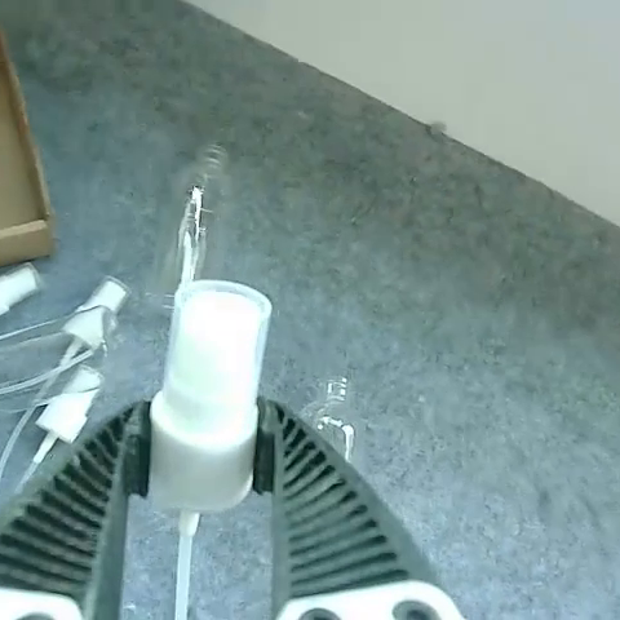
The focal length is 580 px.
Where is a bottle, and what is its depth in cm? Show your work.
Position in the image: (187, 252)
Endpoints: (160, 221), (223, 232)
Size in pixels = √((223 - 160)² + (232 - 221)²) = 64 px
Actual size ≈ 4.1 cm
Depth = focal length × actual size / size in pixels = 580 × 4.1 / 64 = 37.2 cm
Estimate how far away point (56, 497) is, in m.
0.095
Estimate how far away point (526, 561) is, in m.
0.345
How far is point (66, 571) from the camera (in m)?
0.083
